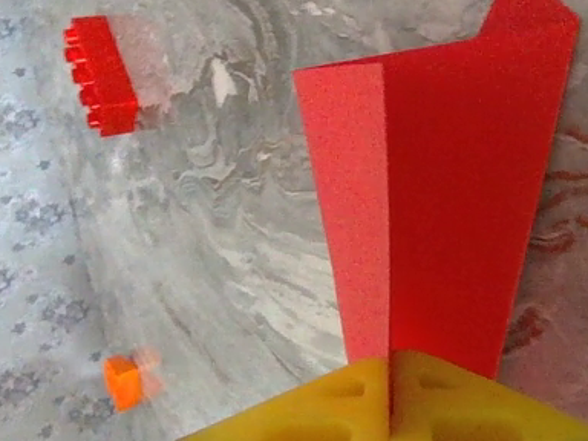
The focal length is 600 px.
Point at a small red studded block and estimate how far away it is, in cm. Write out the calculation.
Position in the image: (109, 98)
Edges: (80, 18), (120, 133)
Apparent size = √((120 - 80)² + (133 - 18)²) = 122 px
Real size ≈ 7.0 cm
Distance = focal length · real size / apparent size = 600 · 7.0 / 122 = 34.4 cm
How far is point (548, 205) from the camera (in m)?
0.111
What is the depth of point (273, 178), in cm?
20.7
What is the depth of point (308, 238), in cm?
19.6
